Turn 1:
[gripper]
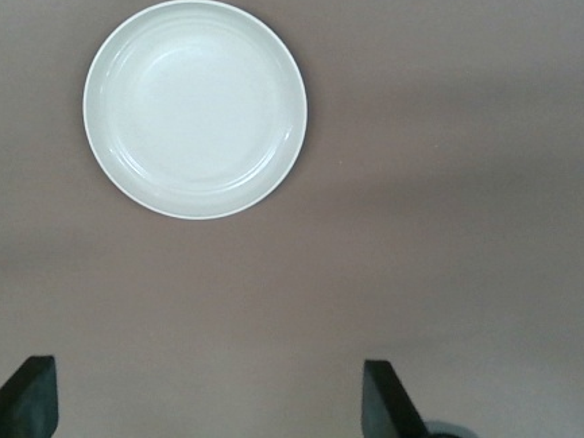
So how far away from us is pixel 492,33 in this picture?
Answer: About 0.473 m
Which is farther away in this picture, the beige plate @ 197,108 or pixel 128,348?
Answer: Pixel 128,348
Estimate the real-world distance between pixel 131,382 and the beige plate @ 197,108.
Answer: About 0.321 m
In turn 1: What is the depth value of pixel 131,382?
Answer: About 0.585 m
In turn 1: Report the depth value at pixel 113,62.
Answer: About 0.437 m
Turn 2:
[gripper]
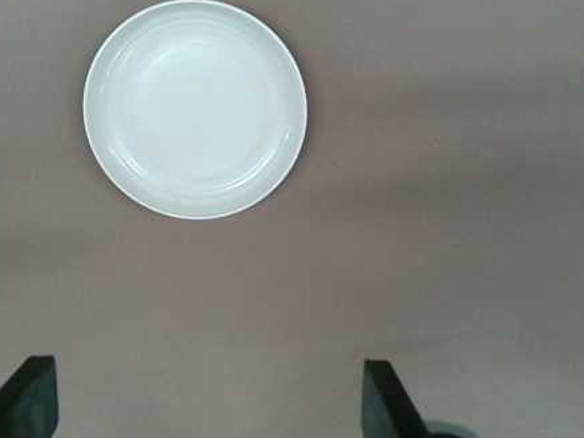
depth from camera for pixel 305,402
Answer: About 0.616 m
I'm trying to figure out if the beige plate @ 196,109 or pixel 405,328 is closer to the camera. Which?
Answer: The beige plate @ 196,109
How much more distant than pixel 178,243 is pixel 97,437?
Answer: About 0.087 m
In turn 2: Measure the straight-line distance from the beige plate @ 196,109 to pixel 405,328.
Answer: About 0.325 m
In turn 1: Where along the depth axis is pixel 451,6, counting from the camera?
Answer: About 0.460 m
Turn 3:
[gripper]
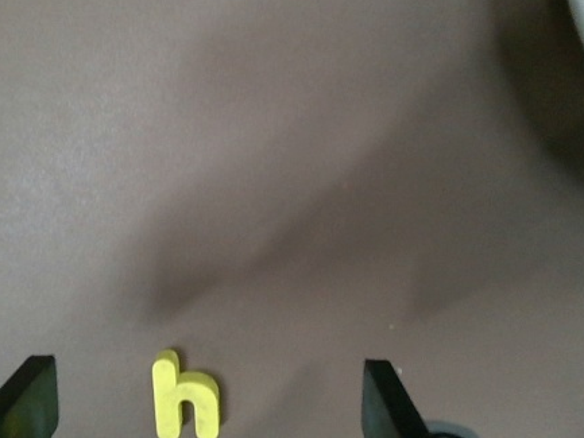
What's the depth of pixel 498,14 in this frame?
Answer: About 0.168 m
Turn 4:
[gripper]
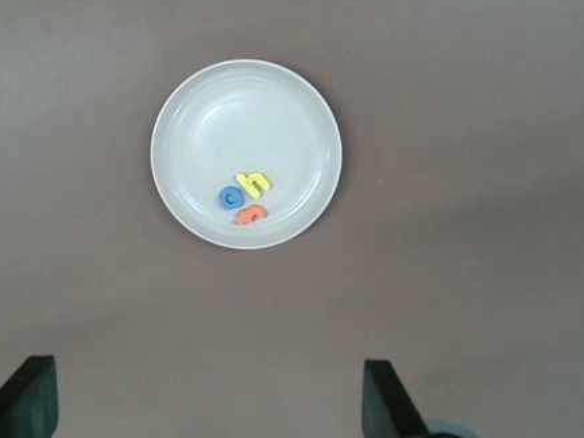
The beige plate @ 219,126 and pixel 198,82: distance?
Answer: About 0.050 m
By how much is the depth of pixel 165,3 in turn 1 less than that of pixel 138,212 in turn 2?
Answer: 0.073 m
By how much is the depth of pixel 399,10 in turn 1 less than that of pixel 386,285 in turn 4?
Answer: 0.143 m
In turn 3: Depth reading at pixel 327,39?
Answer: About 0.169 m
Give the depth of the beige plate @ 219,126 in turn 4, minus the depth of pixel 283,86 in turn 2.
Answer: 0.085 m
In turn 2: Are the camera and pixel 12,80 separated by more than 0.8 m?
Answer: No
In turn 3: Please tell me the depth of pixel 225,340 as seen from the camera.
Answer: About 0.193 m
